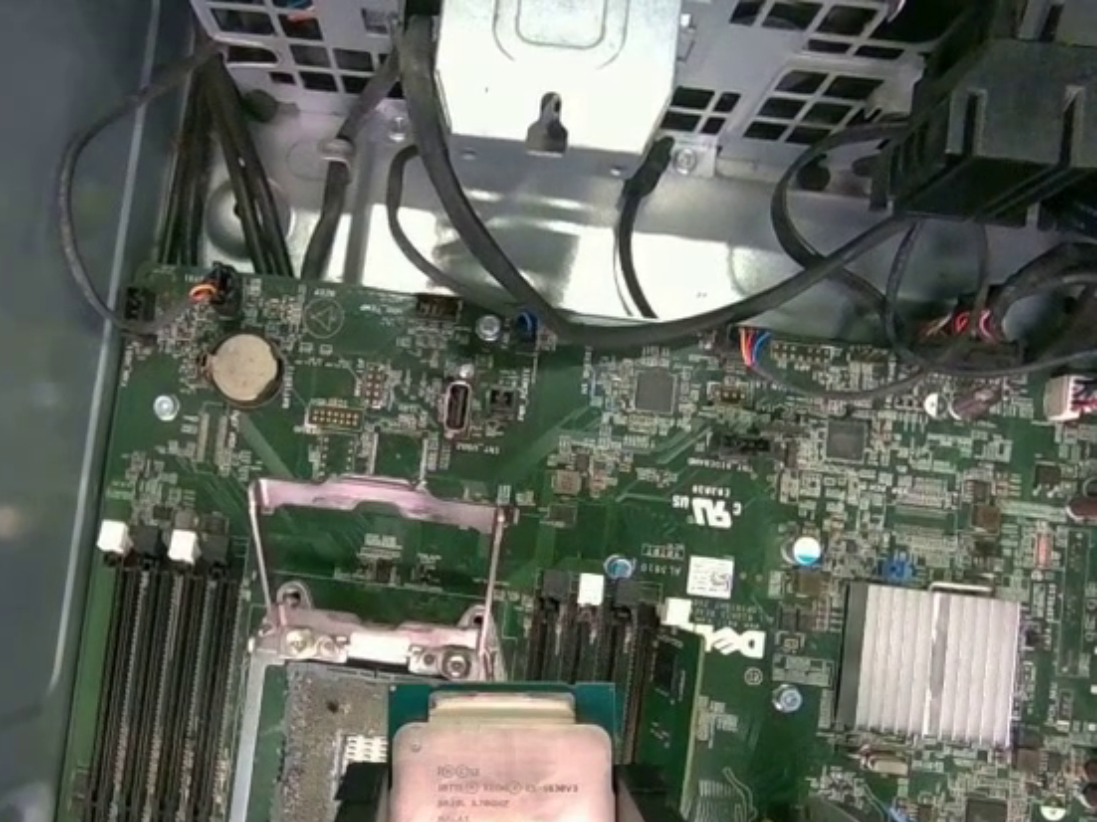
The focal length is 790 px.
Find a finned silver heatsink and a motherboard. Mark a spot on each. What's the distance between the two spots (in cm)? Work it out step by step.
Finned silver heatsink: pixel (930, 655), depth ≈ 22.2 cm
Motherboard: pixel (673, 528), depth ≈ 23.5 cm
Difference across the image ≈ 7.9 cm
Depth difference = 23.5 - 22.2 = 1.3 cm
Distance = √(difference across the image² + depth difference²) = √(7.9² + 1.3²) = 8.0 cm
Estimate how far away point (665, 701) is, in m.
0.211
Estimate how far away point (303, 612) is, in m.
0.223
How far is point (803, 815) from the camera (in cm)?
20.7
